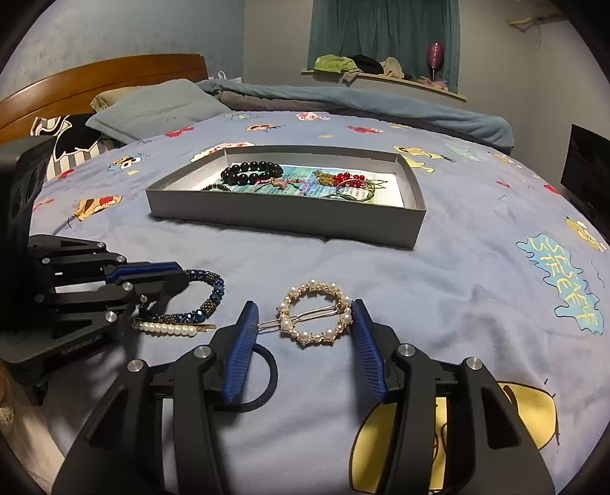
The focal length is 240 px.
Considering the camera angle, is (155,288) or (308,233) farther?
(308,233)

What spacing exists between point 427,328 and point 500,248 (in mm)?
154

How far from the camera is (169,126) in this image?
0.707 m

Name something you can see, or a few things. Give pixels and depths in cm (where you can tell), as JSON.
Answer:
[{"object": "rolled blanket", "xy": [361, 103], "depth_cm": 97.5}, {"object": "blue cartoon-print sheet", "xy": [476, 267], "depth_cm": 15.3}, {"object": "grey tray", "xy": [290, 221], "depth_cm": 19.6}, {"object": "round pearl hair clip", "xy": [314, 318], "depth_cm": 12.5}, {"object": "straight pearl hair pin", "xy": [168, 328], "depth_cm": 12.2}, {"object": "wooden headboard", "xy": [95, 76]}]

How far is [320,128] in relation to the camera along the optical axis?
0.669 meters

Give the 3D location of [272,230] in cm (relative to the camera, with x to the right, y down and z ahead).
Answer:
(-2.6, -1.7, 20.5)

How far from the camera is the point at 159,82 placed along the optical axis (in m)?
1.010

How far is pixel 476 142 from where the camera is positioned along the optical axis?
2.701 ft

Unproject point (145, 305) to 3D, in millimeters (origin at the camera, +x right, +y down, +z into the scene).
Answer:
(-110, 39, 134)

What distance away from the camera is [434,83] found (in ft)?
5.377

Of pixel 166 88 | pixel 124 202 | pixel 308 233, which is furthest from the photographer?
pixel 166 88

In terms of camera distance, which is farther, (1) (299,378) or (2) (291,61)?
(2) (291,61)

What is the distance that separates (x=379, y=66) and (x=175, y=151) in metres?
2.271

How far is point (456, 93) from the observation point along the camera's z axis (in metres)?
1.485

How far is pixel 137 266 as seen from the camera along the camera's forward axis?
130 mm

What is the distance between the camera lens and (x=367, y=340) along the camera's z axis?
0.289 feet

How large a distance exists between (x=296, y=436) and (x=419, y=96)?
97.56 inches

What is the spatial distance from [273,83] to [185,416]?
103.62 inches
